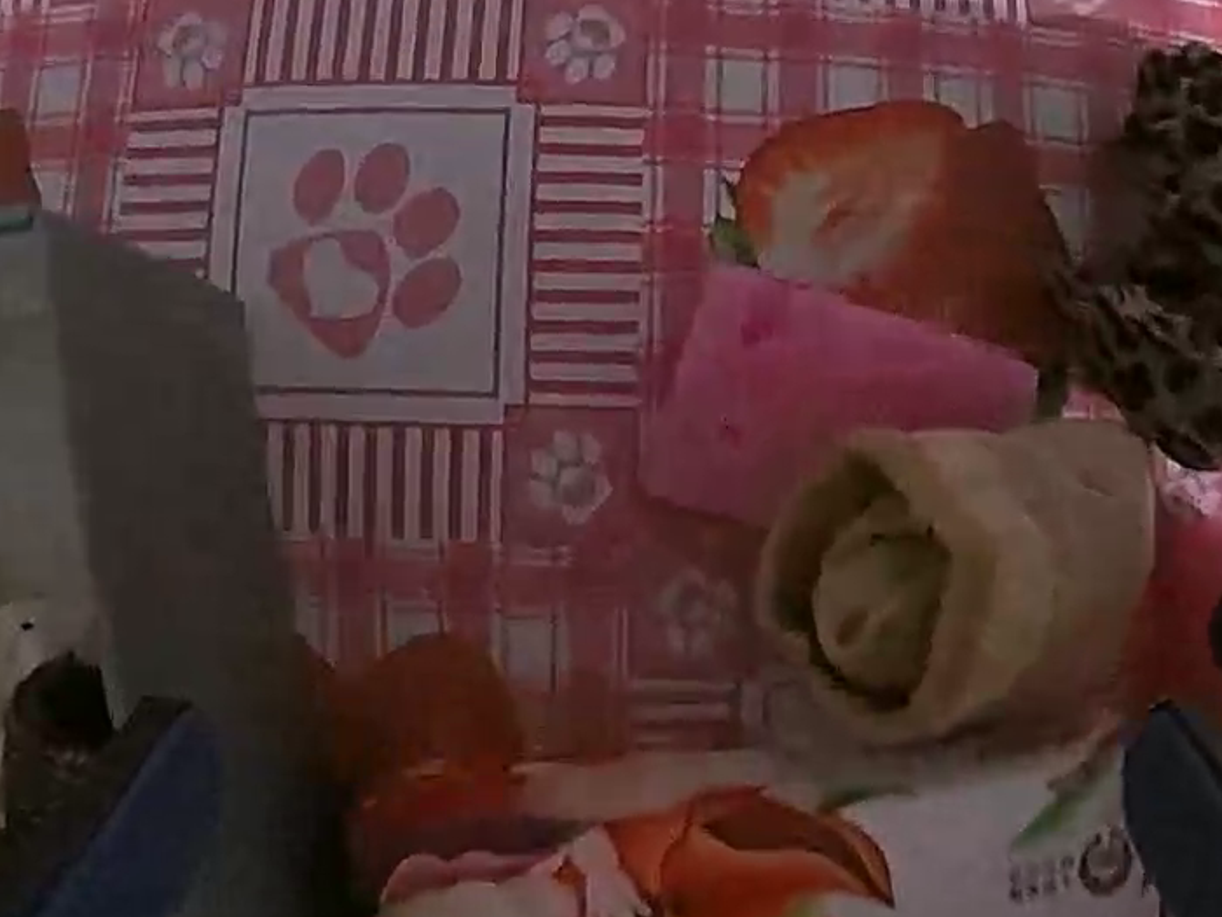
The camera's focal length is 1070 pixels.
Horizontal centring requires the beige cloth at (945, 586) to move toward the left.
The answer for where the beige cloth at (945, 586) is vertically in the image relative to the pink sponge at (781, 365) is down.
